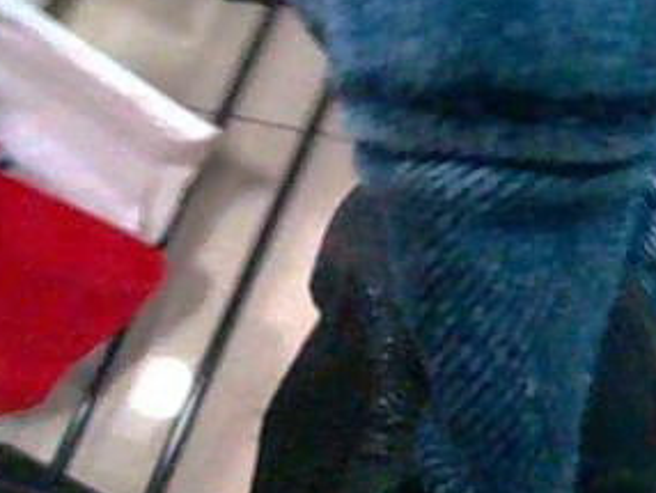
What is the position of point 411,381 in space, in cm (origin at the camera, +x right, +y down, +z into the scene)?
(0.6, 0.9, 6.5)

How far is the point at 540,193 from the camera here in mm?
59

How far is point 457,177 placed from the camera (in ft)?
0.20

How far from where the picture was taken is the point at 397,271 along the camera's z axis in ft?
0.21

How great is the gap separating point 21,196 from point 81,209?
0.191 feet

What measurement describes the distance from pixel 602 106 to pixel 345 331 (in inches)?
1.03

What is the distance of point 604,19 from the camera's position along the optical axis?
0.06 m

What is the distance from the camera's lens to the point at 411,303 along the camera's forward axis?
6.2 centimetres

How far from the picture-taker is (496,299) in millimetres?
59

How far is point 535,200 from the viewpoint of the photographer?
0.06 m

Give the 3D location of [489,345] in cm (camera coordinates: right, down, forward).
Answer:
(1.0, 0.6, 6.0)

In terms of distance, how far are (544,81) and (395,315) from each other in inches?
0.82

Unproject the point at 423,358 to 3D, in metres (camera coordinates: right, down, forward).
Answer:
(0.006, 0.008, 0.063)

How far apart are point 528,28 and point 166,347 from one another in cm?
97.9

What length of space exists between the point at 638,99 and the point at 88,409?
1018mm

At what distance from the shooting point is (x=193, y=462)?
93.9 centimetres

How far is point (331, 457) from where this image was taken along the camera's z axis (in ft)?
0.21
